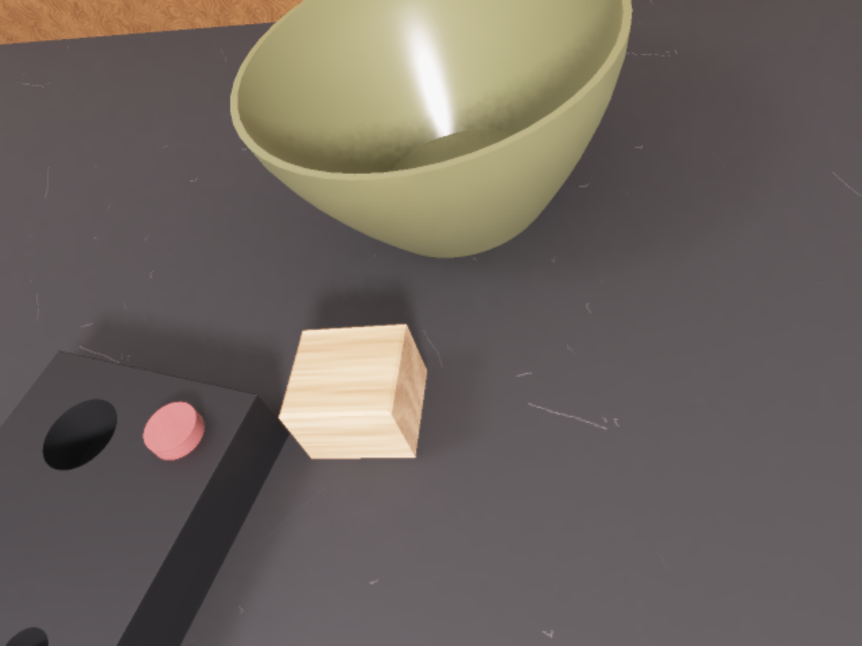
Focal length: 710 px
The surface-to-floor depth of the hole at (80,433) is 0.9 in.
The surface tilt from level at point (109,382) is 0°.
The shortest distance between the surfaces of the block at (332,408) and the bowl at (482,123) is 1.5 in.
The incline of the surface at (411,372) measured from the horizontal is 90°.
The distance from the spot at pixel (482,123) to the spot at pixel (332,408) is 7.7 in.
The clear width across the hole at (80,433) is 1.2 in.
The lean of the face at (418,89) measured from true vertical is 30°.
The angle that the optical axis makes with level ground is 50°.
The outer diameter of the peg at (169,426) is 0.8 in.
